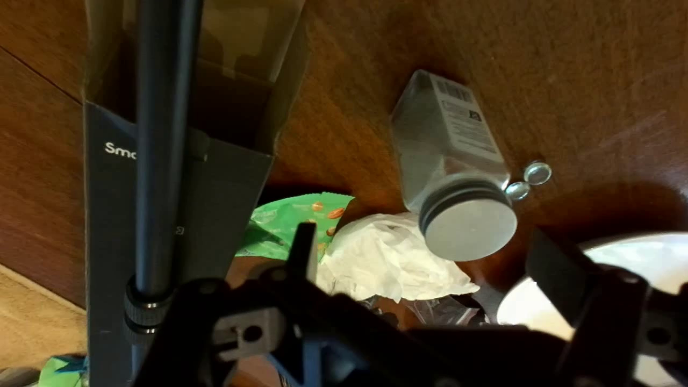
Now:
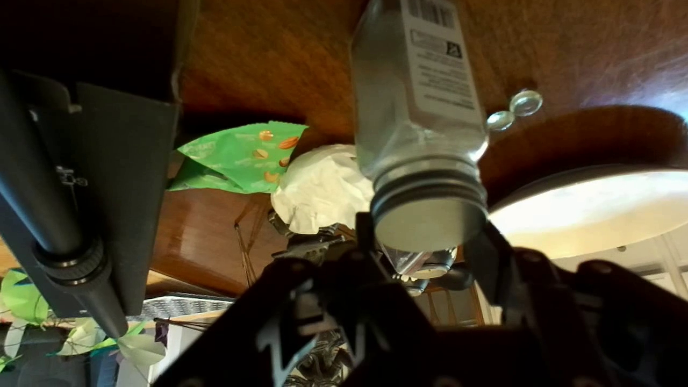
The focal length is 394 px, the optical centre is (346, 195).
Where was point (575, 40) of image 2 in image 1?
[569, 119]
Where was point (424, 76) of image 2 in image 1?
[456, 128]
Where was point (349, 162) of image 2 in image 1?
[388, 229]
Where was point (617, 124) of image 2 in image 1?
[621, 193]
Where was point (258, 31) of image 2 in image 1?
[323, 117]
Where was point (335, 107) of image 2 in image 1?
[376, 180]
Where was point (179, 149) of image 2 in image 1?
[251, 213]
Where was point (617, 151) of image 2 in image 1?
[627, 221]
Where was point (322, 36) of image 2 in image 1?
[371, 120]
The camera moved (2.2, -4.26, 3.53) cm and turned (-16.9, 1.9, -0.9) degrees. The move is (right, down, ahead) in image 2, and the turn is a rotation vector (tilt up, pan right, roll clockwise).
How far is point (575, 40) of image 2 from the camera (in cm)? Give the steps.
Match in image 1: (569, 119)
Lens distortion: small
With the camera's turn undone = (569, 119) rotated by (16.9, -1.9, 0.9) degrees = (577, -6)
Disparity in y = -6 - 40 = -46 px
Pixels from centre = -6 - 195 = -201 px
Depth = (focal length * move down - pixels from centre * move ahead) / disparity = (394 * (-4.26) - (-201) * 3.53) / (-46) = (-1678.44 - (-709.53)) / (-46) = -968.91 / (-46) = 21.1 cm
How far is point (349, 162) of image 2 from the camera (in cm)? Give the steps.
Match in image 1: (388, 229)
Lens distortion: small
With the camera's turn undone = (388, 229) rotated by (16.9, -1.9, 0.9) degrees = (376, 112)
Disparity in y = 112 - 162 = -50 px
Pixels from centre = 112 - 195 = -83 px
Depth = (focal length * move down - pixels from centre * move ahead) / disparity = (394 * (-4.26) - (-83) * 3.53) / (-50) = (-1678.44 - (-292.99)) / (-50) = -1385.45 / (-50) = 27.7 cm
